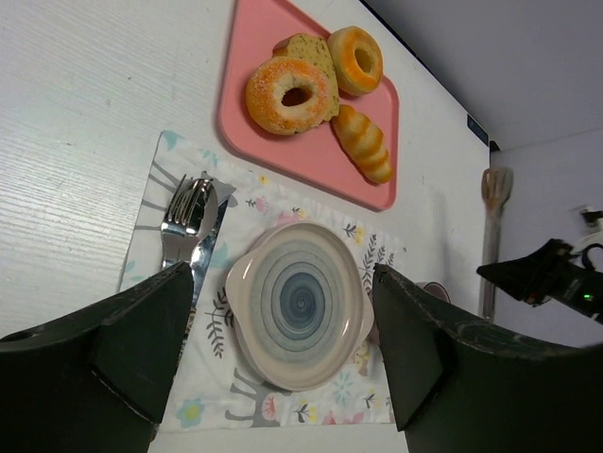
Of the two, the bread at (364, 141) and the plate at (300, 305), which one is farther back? the bread
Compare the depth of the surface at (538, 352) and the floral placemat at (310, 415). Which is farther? the floral placemat at (310, 415)
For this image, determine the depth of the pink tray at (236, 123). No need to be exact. 406mm
